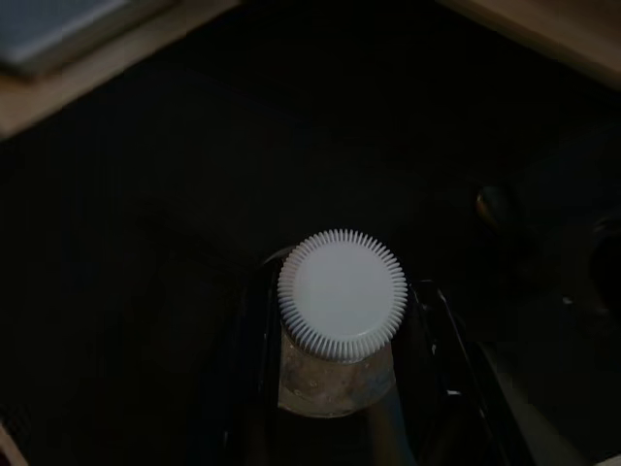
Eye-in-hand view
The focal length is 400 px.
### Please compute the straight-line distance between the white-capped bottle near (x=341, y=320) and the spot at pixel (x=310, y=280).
roughly 0.4 in

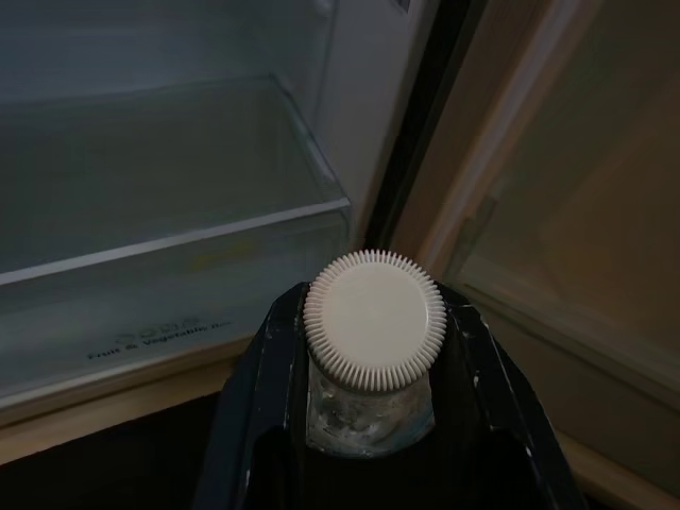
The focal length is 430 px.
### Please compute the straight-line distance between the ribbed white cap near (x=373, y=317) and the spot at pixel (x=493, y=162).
roughly 10.2 in

